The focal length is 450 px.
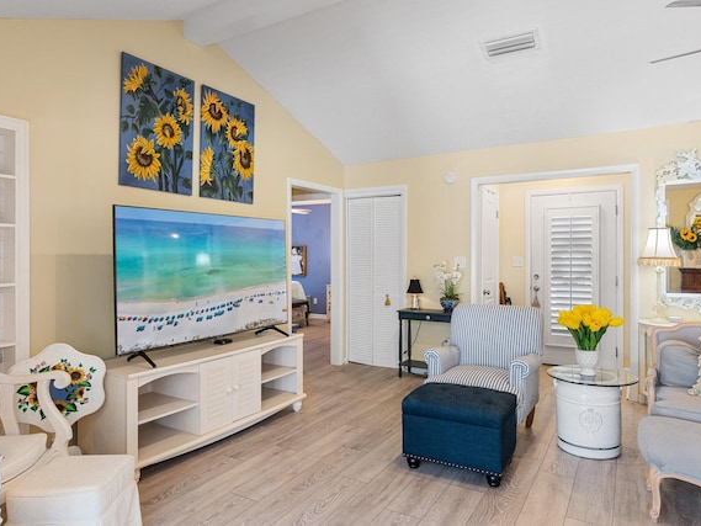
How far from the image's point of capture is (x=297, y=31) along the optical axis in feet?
12.1

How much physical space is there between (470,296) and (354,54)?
2669mm

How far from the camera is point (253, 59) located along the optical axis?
4.05 metres

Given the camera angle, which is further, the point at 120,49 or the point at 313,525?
the point at 120,49

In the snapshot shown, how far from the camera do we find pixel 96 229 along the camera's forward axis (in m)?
3.03

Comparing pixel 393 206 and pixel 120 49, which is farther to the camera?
pixel 393 206

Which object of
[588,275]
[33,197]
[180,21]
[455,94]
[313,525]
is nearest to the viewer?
[313,525]

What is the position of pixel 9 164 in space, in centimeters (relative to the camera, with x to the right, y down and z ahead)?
(-198, -57, 266)

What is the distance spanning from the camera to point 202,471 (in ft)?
9.40

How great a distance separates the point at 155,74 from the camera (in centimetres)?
334

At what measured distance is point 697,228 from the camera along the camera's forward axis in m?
3.85

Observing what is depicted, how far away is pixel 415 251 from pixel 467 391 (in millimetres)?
2510

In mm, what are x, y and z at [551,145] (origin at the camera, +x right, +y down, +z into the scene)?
(1993, -1161, 4419)

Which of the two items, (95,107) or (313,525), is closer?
(313,525)

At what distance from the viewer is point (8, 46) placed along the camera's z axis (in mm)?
2585

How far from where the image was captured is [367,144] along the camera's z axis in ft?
16.7

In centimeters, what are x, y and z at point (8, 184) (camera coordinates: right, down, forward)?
(-198, -46, 266)

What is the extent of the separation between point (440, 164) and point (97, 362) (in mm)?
3819

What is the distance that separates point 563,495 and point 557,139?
3257 millimetres

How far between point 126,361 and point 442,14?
3283 mm

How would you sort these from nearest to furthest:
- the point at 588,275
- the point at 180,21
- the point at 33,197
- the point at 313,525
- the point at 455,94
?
the point at 313,525 < the point at 33,197 < the point at 180,21 < the point at 455,94 < the point at 588,275

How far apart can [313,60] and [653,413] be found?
3.70m

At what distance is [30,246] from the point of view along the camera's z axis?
269cm
